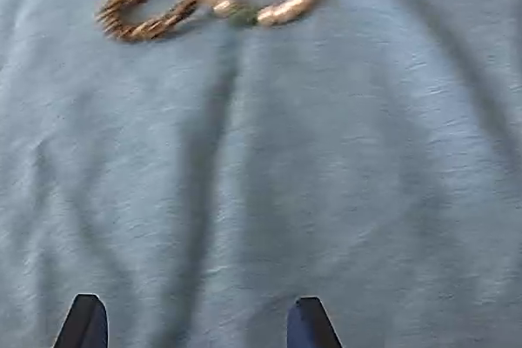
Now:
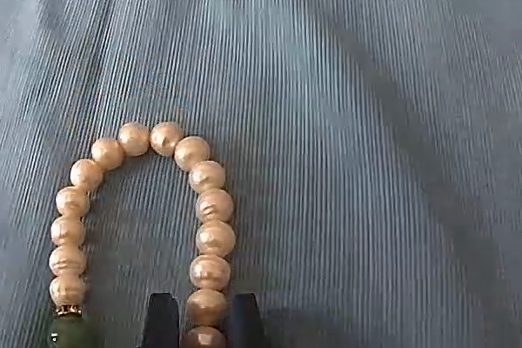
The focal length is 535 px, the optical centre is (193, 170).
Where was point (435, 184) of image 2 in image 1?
[434, 14]
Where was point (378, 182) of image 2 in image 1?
[403, 14]
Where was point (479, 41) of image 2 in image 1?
out of view
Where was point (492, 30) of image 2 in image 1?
out of view
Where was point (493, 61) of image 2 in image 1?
out of view
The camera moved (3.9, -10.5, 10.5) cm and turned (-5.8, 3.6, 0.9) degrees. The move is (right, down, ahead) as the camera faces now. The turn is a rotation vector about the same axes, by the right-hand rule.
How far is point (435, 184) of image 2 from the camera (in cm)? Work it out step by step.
Same point in image 1: (434, 14)
Lens distortion: too large to triangulate
Depth by eye ≈ 12.8 cm
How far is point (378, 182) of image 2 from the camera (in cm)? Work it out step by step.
Same point in image 1: (403, 14)
Lens distortion: too large to triangulate
Depth by eye ≈ 13.2 cm
